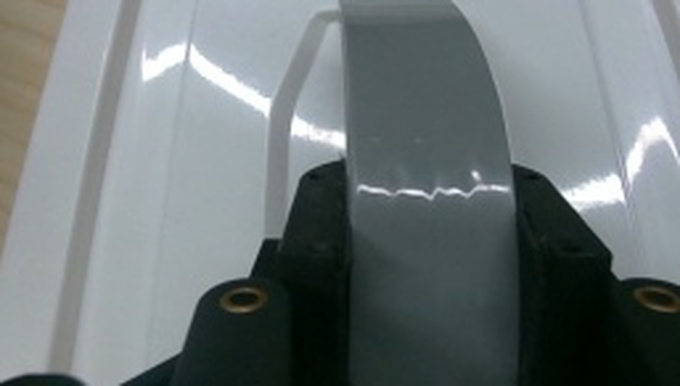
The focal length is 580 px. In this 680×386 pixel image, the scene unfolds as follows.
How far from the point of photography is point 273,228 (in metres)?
0.159

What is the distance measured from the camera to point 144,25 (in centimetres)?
18.8

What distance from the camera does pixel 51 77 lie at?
0.181 metres

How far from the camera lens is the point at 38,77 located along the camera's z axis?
0.190 m

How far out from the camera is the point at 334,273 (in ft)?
0.241

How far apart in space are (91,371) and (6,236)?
0.160 feet

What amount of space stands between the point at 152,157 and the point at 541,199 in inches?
4.82

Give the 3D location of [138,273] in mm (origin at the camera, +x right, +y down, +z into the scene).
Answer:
(-54, 22, 160)

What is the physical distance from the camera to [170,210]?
0.166 m

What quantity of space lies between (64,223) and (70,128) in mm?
30

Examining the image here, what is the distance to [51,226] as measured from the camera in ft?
0.538

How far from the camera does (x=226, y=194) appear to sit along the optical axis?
16.5cm

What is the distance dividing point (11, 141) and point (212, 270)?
82 mm

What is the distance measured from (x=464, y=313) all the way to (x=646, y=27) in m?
0.133

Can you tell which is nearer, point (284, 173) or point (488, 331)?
point (488, 331)

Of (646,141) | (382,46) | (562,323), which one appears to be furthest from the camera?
(646,141)

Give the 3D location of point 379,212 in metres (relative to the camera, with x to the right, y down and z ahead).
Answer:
(0.006, 0.003, 0.082)

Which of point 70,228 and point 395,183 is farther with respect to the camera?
point 70,228

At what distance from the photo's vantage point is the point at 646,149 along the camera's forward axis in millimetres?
154

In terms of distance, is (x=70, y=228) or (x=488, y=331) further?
(x=70, y=228)

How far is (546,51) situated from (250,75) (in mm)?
90

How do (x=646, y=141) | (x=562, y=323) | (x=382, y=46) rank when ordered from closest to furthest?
(x=562, y=323) < (x=382, y=46) < (x=646, y=141)

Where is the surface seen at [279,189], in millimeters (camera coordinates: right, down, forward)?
(-17, -1, 164)
